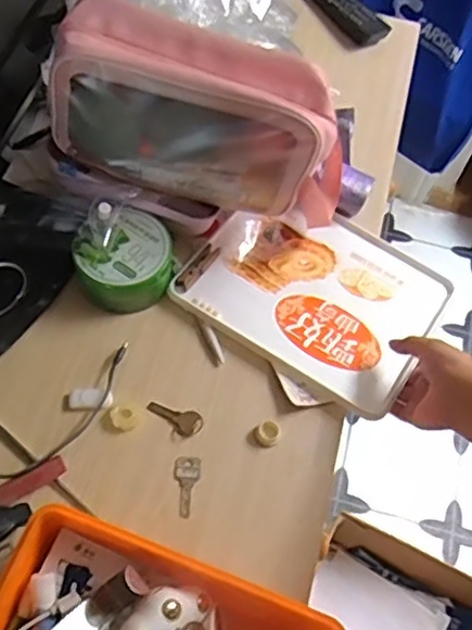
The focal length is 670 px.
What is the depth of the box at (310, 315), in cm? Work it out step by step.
Endpoints: (204, 243), (414, 367)
True size ≈ 25.5 cm
Apparent size = √((414 − 204)² + (367 − 243)²) = 244 px
Distance = focal length × true size / apparent size = 670 × 25.5 / 244 = 70.0 cm
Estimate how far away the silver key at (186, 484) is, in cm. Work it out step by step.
Endpoints: (186, 456), (186, 518)
True size ≈ 5.6 cm
Apparent size = 518 − 456 = 62 px
Distance = focal length × true size / apparent size = 670 × 5.6 / 62 = 60.5 cm
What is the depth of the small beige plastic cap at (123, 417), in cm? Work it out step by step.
Endpoints: (108, 417), (139, 417)
True size ≈ 2.9 cm
Apparent size = 139 − 108 = 31 px
Distance = focal length × true size / apparent size = 670 × 2.9 / 31 = 62.7 cm
